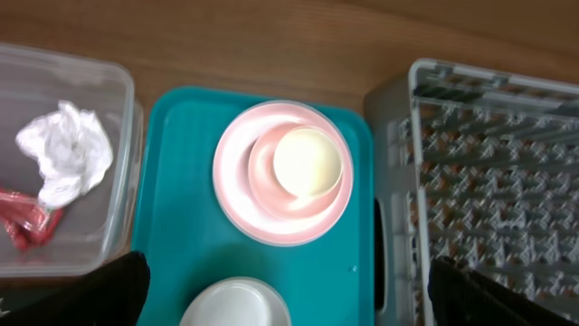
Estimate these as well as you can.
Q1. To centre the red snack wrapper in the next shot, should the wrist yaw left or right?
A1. left

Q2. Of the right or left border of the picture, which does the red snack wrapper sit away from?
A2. right

